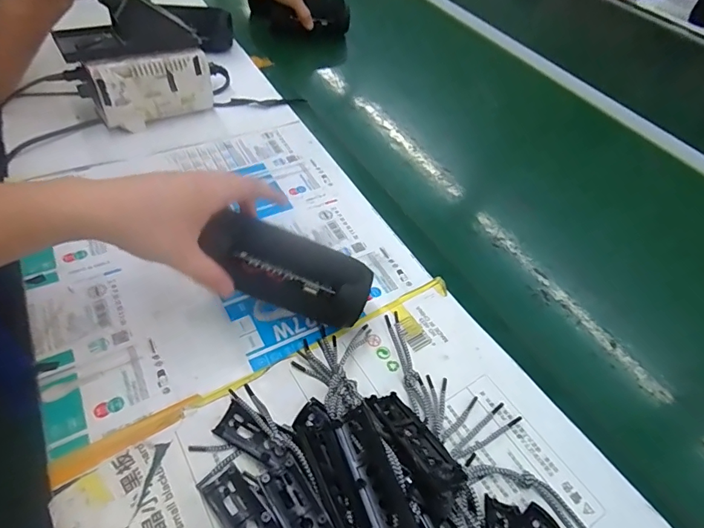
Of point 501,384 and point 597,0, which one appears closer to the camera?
point 501,384

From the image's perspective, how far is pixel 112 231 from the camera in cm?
31.2

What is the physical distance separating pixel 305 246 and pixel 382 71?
1121 millimetres

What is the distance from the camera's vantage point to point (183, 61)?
56.2 centimetres

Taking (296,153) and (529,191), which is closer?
(296,153)

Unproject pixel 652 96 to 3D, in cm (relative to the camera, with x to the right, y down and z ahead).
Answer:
(83.3, -46.4, 118.5)

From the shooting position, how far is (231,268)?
356mm

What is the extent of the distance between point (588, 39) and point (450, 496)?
4.579ft

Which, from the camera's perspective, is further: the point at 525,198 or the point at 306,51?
the point at 525,198

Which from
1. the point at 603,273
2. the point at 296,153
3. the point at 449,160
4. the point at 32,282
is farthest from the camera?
the point at 449,160

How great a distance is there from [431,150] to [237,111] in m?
0.803

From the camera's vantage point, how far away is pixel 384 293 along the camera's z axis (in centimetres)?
44.2

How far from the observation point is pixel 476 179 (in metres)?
1.281

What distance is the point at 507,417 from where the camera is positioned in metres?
0.365

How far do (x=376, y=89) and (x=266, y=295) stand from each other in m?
1.160

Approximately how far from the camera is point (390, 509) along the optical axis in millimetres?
281

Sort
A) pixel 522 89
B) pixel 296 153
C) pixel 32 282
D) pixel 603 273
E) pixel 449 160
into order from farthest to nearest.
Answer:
pixel 449 160 → pixel 522 89 → pixel 603 273 → pixel 296 153 → pixel 32 282

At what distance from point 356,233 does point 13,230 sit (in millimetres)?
314

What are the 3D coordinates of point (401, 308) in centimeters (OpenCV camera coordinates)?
(5.0, 4.4, 42.9)

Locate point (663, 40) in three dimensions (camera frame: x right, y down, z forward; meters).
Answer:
(0.815, -0.585, 1.123)

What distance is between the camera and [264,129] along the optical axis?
620mm

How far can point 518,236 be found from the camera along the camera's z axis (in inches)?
43.96

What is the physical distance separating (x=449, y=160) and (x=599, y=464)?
107.8cm
